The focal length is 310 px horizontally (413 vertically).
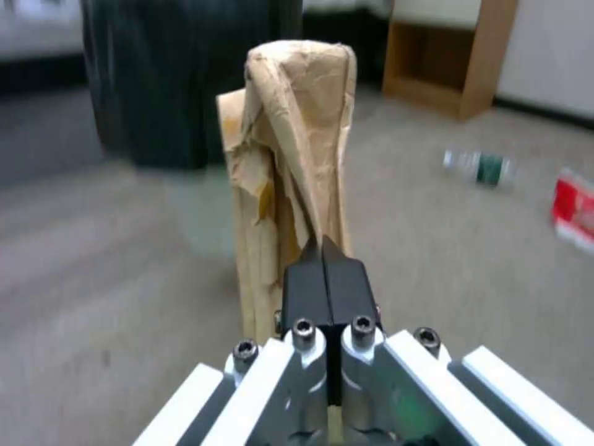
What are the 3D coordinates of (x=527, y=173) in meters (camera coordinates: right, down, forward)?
(0.696, -0.104, 0.906)

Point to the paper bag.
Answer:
(291,167)

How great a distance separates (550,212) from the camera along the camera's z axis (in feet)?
2.467

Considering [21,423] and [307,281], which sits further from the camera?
[21,423]

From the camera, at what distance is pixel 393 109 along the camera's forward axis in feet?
4.433

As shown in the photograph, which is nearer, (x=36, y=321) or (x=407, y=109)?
(x=36, y=321)

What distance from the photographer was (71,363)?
0.439 metres

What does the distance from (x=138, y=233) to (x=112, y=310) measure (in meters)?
0.194

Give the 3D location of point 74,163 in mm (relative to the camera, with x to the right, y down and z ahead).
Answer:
(-631, -119, 863)

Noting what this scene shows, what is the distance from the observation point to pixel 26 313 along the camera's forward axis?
0.506 meters

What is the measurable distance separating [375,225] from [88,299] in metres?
0.581

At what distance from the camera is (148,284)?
560 mm

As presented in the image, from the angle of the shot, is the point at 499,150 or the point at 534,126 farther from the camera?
the point at 534,126

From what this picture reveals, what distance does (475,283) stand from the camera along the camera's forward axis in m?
0.564

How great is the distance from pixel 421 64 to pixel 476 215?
104.1cm

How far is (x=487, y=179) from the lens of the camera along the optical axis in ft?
2.738

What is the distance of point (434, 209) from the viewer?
756 millimetres

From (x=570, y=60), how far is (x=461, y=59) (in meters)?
0.389
